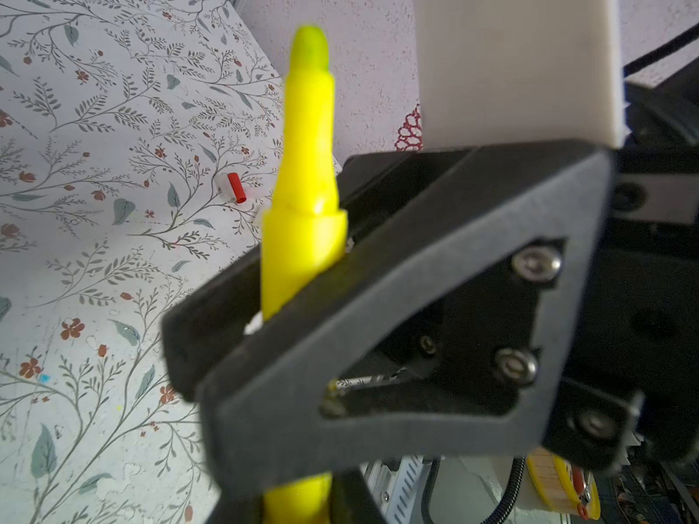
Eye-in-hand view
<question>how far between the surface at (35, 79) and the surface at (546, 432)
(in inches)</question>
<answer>18</answer>
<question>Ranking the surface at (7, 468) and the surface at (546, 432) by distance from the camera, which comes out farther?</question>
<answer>surface at (7, 468)</answer>
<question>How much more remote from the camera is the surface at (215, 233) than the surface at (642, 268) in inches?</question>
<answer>11</answer>
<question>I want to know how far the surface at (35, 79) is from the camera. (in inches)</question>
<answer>10</answer>
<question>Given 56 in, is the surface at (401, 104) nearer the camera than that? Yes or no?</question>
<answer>yes</answer>
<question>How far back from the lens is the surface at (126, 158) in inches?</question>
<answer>12</answer>
